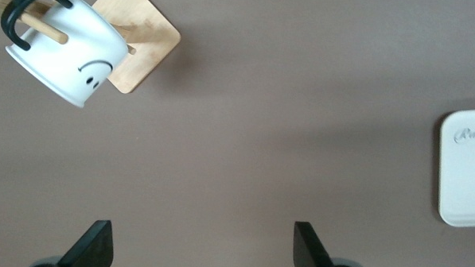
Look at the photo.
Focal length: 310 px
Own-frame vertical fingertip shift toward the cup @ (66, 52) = up
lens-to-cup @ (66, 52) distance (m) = 0.30
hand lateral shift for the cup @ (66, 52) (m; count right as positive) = -0.14
